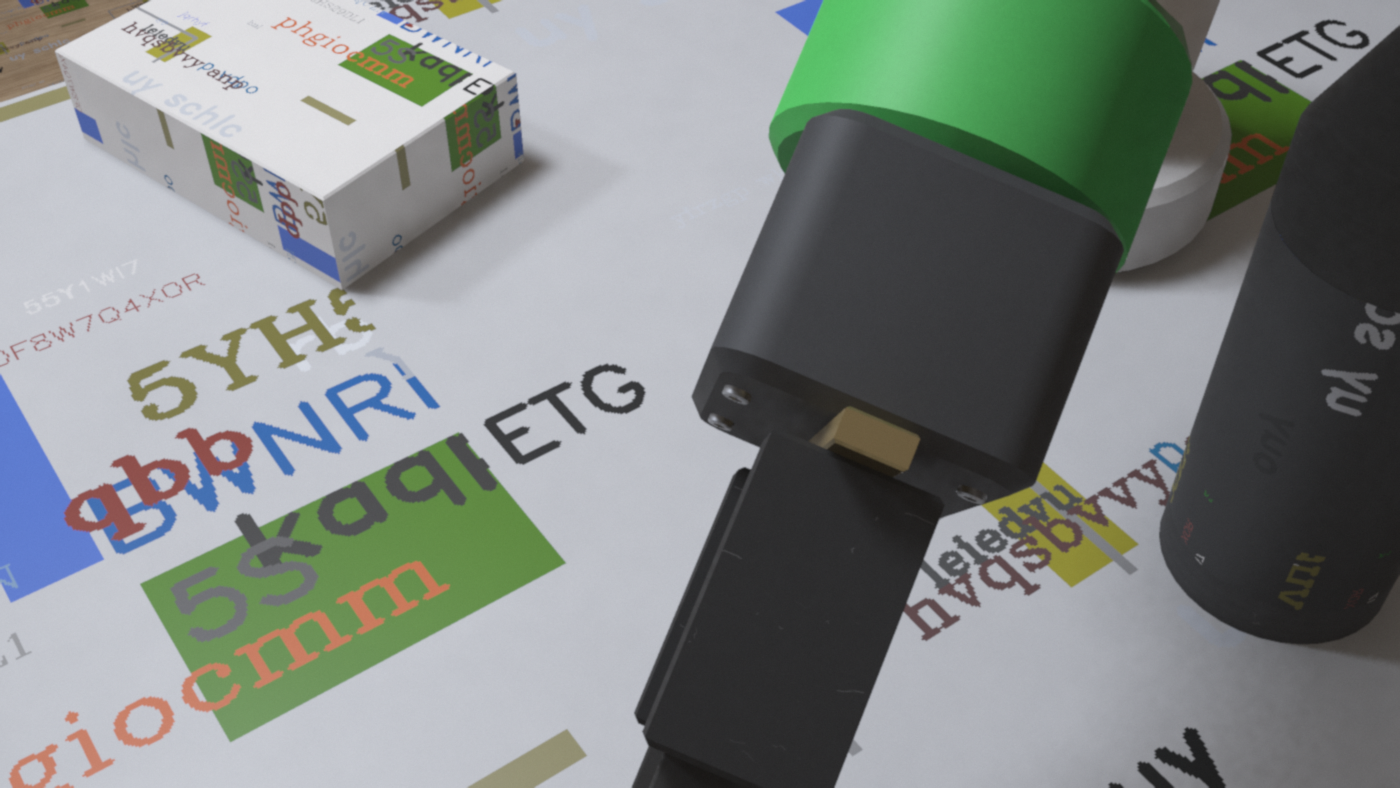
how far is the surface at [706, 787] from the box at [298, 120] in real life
0.356 m

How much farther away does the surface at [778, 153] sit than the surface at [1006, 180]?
0.038 m

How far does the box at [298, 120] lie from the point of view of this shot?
0.529 m

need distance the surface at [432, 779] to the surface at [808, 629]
0.194 m

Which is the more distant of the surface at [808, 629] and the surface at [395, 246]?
the surface at [395, 246]

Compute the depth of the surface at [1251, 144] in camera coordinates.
0.591 m

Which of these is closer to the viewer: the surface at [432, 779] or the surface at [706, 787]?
the surface at [706, 787]

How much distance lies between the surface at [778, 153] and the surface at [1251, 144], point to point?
0.368 m

